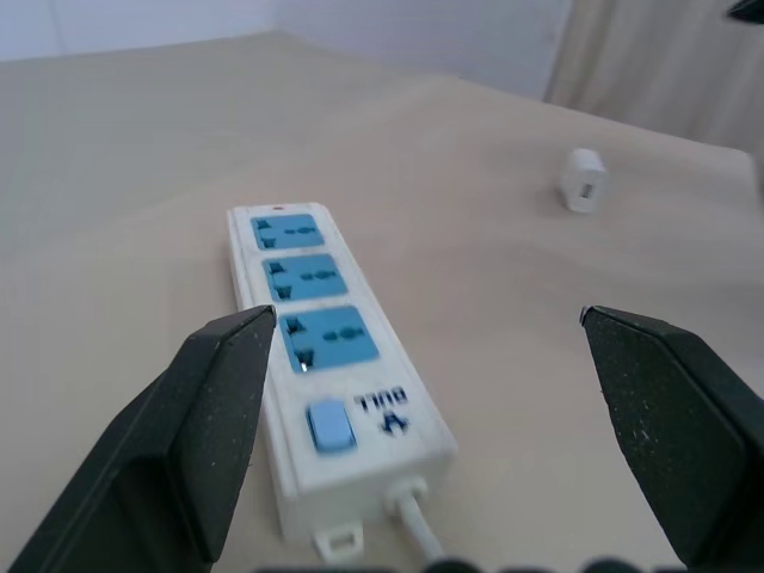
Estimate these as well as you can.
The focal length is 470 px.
How wide is the switch where the fingers would close on it? Answer: 1.3 centimeters.
